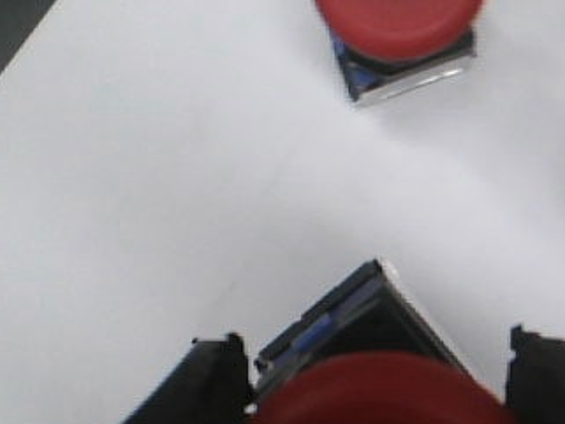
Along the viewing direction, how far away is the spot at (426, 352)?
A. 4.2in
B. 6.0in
B. 6.0in

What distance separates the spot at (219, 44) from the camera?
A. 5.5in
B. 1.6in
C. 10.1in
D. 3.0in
C. 10.1in

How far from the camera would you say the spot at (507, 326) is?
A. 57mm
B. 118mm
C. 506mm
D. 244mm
D. 244mm

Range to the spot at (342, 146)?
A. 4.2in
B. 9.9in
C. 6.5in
B. 9.9in

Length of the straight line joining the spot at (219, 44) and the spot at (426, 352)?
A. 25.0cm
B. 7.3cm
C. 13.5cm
C. 13.5cm

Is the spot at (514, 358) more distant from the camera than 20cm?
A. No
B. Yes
A. No

